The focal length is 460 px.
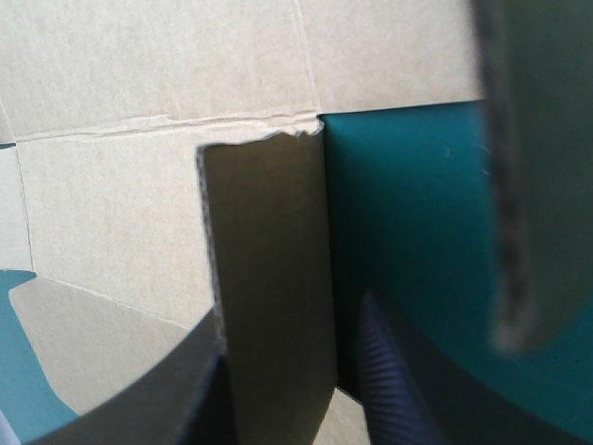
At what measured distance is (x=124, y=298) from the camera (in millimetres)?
292

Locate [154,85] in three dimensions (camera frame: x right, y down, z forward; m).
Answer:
(-0.066, -0.064, 0.215)

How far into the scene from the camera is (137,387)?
0.255ft

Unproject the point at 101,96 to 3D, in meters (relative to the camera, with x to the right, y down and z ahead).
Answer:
(-0.105, -0.068, 0.250)

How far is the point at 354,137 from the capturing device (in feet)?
0.50

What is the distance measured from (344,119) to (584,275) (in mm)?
82

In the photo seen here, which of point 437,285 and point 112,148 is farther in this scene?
point 112,148

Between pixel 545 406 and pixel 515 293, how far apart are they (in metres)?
0.04

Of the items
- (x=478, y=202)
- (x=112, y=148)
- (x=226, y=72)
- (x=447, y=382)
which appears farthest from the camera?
(x=112, y=148)

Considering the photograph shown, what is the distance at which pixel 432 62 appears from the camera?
12.7 centimetres

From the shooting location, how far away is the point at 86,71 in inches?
9.88

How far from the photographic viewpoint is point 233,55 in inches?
6.91

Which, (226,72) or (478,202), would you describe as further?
(226,72)

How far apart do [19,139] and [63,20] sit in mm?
126

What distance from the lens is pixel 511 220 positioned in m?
0.13

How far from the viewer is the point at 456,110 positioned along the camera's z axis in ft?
0.42

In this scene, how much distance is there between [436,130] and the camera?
0.13 m

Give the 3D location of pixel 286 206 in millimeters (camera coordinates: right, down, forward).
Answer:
(-3, -5, 131)

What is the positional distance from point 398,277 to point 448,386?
83 mm

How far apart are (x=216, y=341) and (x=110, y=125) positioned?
19.7 centimetres

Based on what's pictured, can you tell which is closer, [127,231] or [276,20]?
[276,20]

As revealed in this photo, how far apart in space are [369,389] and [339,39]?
4.02 inches

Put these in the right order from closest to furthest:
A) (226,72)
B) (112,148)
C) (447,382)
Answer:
(447,382) → (226,72) → (112,148)
